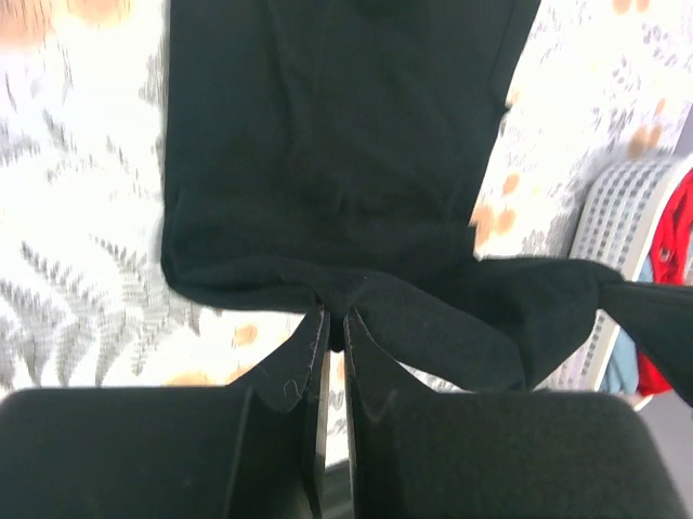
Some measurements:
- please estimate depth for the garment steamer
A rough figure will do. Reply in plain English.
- No garment steamer in view, so I can't say.
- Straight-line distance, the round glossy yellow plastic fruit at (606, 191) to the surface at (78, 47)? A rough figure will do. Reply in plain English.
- This photo doesn't show any round glossy yellow plastic fruit.
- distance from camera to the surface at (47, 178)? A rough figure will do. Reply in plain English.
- Along the camera's viewing axis, the surface at (47, 178) is 21 cm out.
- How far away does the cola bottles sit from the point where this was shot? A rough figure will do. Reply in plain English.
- This photo doesn't show any cola bottles.
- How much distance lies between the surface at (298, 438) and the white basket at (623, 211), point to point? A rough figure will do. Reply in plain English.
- The segment joining the surface at (298, 438) and the white basket at (623, 211) has a length of 48 cm.
